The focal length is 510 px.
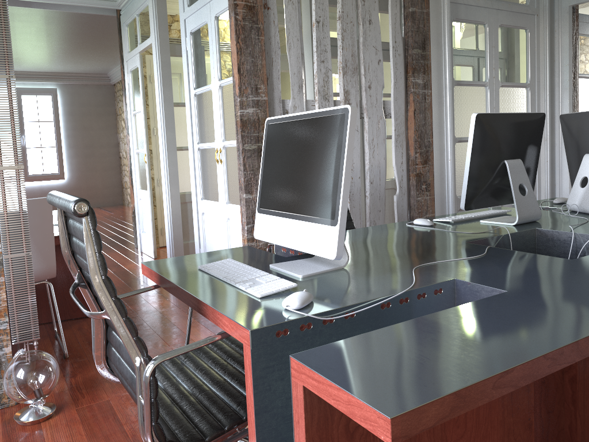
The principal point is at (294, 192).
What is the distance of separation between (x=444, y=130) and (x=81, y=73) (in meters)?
9.83

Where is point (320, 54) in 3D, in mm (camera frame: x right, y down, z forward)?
(154, -825, 3057)

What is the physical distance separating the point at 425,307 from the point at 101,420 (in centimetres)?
158

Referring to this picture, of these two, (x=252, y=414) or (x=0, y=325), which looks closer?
(x=252, y=414)

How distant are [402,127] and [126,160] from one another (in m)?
9.09

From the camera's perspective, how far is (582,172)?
245 centimetres

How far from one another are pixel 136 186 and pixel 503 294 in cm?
520

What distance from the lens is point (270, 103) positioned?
2.89m

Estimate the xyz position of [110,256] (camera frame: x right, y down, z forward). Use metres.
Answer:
(-2.07, 0.72, 5.73)

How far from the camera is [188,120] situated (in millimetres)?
4180

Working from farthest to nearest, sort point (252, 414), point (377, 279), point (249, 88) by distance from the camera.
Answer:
1. point (249, 88)
2. point (377, 279)
3. point (252, 414)

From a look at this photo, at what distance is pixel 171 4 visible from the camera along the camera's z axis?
240 inches

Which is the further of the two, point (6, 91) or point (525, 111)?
point (525, 111)

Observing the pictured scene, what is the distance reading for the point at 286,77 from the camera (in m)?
8.25

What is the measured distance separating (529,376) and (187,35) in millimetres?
3792

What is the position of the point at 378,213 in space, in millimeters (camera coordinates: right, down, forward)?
(551, 140, 3352)

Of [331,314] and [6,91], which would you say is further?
[6,91]

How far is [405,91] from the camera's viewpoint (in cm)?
343

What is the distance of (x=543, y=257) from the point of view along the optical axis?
1.58 meters

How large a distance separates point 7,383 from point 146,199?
11.6 ft

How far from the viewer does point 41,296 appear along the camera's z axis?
3.47 metres

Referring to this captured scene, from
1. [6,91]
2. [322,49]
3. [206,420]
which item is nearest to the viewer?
[206,420]

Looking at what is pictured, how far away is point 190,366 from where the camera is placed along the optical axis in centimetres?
159
